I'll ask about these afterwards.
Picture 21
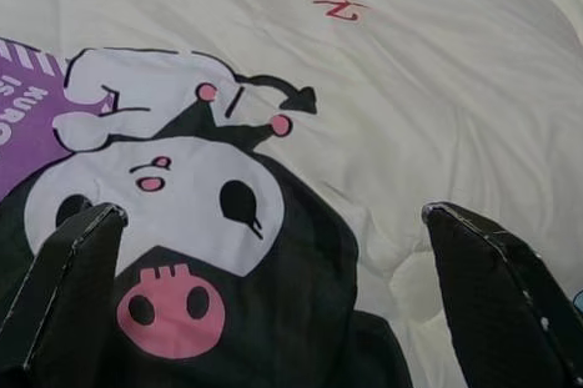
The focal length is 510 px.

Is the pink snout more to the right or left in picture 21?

Left.

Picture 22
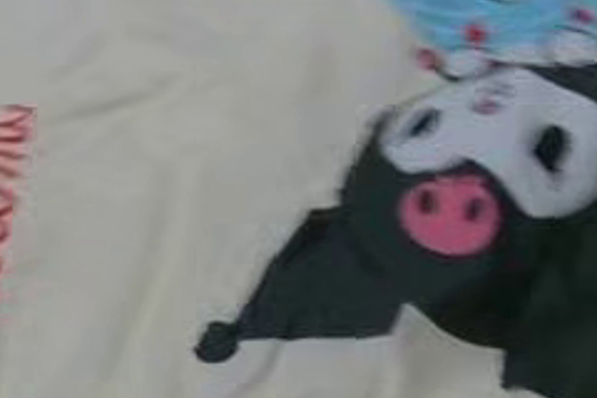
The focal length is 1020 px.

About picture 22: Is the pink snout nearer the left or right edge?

Right.

